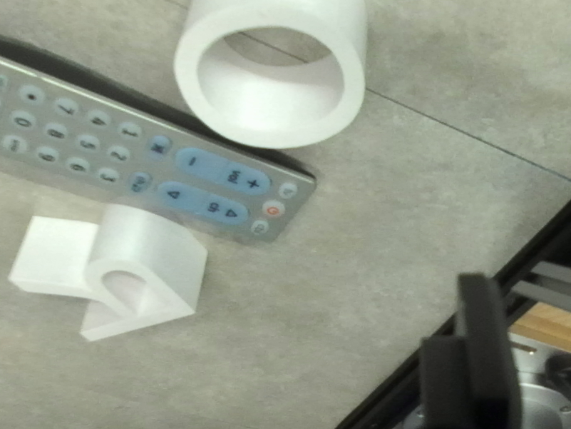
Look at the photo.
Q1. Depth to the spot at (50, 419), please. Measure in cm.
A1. Approximately 56.4 cm.

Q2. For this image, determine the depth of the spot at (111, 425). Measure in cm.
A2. 56.4 cm, roughly.

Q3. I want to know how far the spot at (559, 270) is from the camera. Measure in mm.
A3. The spot at (559, 270) sits about 352 mm away.

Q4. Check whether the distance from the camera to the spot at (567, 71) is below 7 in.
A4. No

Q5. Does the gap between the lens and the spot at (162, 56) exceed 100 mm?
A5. Yes

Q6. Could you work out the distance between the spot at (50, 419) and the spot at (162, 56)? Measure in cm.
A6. About 33.3 cm apart.

